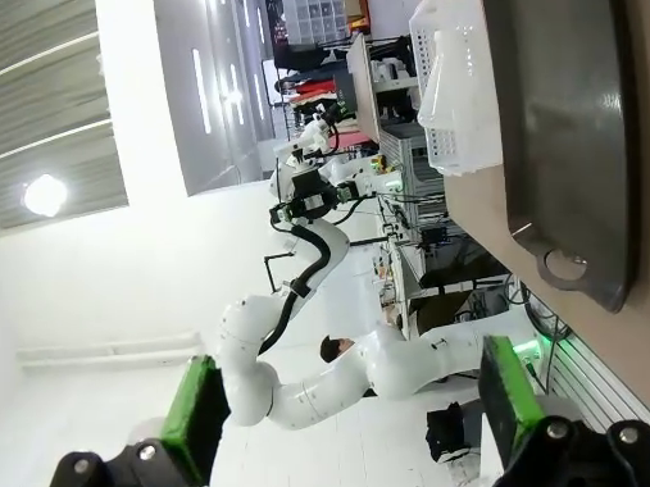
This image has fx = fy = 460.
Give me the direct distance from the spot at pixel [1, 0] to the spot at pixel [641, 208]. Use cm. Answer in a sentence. The vector from the spot at pixel [1, 0] to the spot at pixel [641, 208] has a length of 560.7 centimeters.
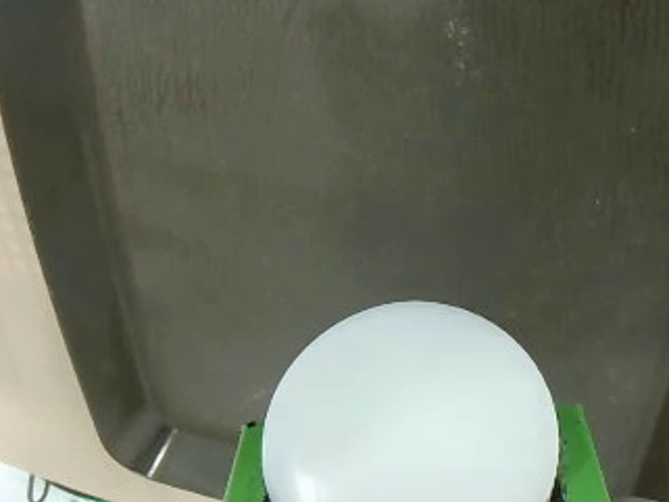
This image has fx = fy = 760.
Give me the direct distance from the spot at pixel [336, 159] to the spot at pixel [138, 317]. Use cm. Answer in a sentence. The vector from the spot at pixel [336, 159] to the spot at pixel [138, 317] has a length of 14.0 centimeters.
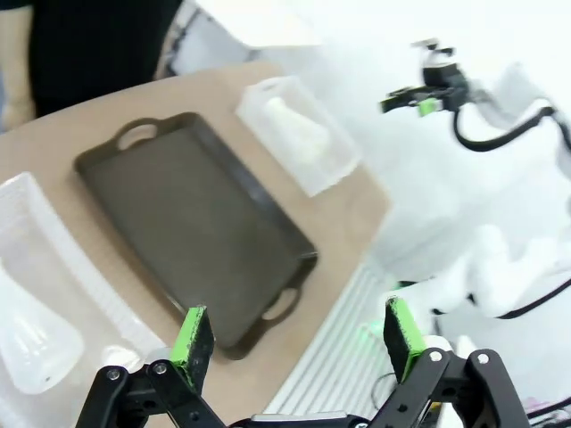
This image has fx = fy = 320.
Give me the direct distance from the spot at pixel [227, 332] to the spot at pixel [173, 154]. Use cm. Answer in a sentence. The vector from the spot at pixel [227, 332] to the spot at pixel [173, 154] has a length of 32.2 centimeters.
